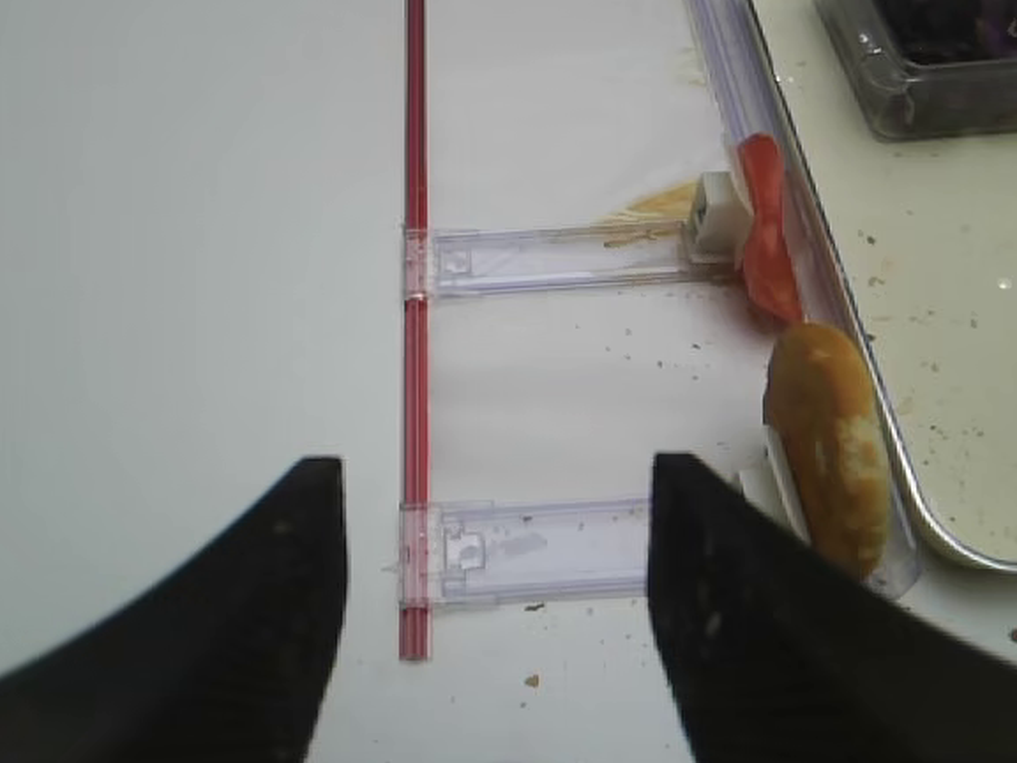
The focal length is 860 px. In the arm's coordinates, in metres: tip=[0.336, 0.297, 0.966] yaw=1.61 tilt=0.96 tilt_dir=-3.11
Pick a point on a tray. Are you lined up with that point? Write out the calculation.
Tray: at (947, 285)
Spot straight below the gripper: (492, 741)
Gap right in the image ≈ 0.205 m
Gap up in the image ≈ 0.181 m
Image right, in the arm's axes = (cos(yaw), sin(yaw)) = (cos(1.61), sin(1.61)) = (-0.039, 0.999)
Image up, in the arm's axes = (-sin(yaw), cos(yaw)) = (-0.999, -0.039)
Move = gap right × image right + gap up × image up = 0.205 × (-0.039, 0.999) + 0.181 × (-0.999, -0.039) = (-0.189, 0.198) m
New position = tip + move = (0.336, 0.297) + (-0.189, 0.198) = (0.147, 0.495) m
Length of the move = √((-0.189)² + 0.198²) = 0.274 m
Lined up (within 0.02 m)? 0.274 ≥ 0.02, so no
